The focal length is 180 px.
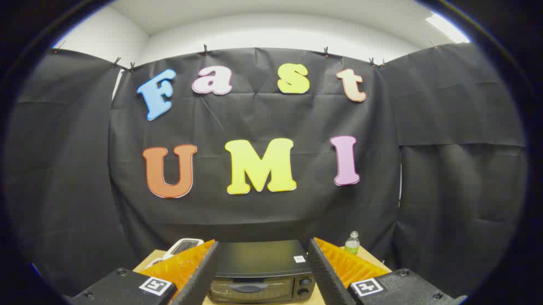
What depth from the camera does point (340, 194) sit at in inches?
34.98

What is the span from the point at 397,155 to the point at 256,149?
91.8 centimetres

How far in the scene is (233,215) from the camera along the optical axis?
2.626 ft

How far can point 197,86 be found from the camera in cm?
92.1

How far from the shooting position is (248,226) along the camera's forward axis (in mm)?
793

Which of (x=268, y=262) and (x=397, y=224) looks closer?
(x=268, y=262)

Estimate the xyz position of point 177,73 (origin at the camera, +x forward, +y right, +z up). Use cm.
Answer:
(92.4, -59.6, 61.8)

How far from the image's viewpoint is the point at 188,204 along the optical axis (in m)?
0.778

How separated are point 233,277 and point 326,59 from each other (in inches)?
58.88

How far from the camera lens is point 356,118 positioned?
98.3 centimetres

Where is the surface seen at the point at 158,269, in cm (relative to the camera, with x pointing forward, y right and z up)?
(6.8, -7.2, -8.1)

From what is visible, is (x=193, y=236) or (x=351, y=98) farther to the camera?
(x=351, y=98)

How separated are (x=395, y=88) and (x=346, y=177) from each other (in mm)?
896

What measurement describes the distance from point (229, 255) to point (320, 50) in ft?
4.987

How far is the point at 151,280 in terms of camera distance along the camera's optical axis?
0.050 meters

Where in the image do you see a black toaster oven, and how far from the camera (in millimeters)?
(262, 275), 367 millimeters

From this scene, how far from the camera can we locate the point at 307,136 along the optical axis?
948mm

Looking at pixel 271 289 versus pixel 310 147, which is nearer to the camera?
pixel 271 289

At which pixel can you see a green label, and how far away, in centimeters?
(352, 243), 54.3 centimeters
